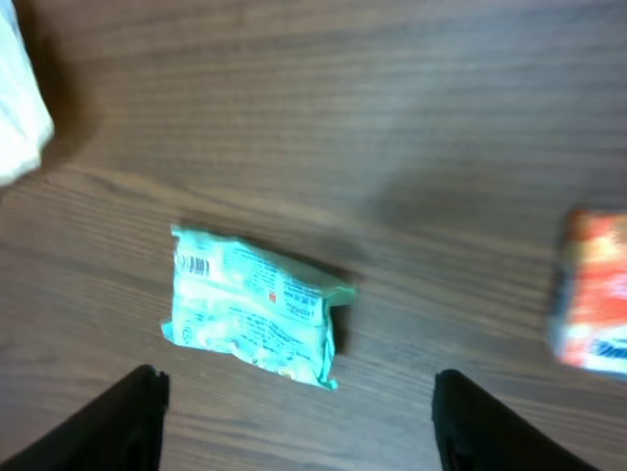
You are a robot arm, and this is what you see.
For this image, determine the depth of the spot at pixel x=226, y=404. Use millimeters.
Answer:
Around 306 millimeters
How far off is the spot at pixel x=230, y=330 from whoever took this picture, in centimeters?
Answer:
Around 26.2 centimeters
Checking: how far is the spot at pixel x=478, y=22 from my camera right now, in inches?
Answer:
Around 8.1 inches
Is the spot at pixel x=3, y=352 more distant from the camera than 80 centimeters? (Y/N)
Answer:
N
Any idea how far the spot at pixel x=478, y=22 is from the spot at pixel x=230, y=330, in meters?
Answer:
Around 0.216 meters
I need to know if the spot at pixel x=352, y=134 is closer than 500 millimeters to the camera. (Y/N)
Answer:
Y
